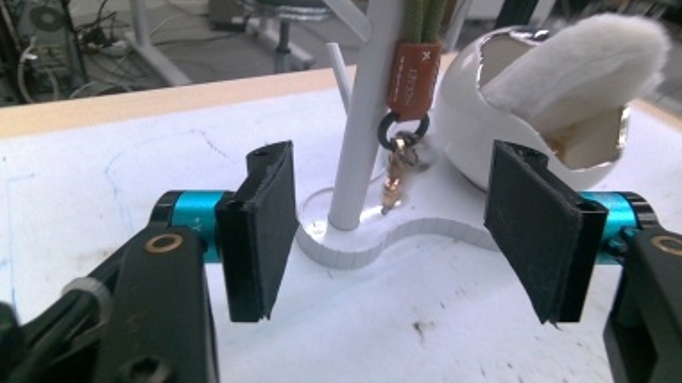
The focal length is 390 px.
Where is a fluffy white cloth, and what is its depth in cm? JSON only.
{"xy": [596, 65], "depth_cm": 21.3}
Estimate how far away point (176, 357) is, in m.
0.048
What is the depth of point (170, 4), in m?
2.065
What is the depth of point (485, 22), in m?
2.611
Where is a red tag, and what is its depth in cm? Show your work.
Location: (417, 56)
Endpoints: (407, 120), (419, 44)
Size in pixels = √((419 − 407)² + (120 − 44)²) = 77 px
True size ≈ 3.5 cm
Depth = focal length × true size / size in pixels = 390 × 3.5 / 77 = 17.7 cm
